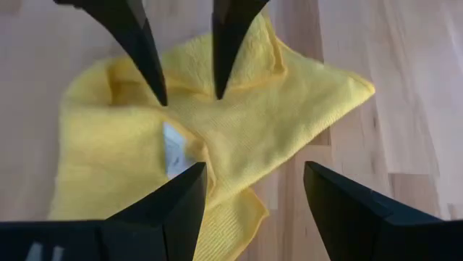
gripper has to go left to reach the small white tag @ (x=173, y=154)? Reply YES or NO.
YES
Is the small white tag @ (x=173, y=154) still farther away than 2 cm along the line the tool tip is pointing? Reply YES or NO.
YES
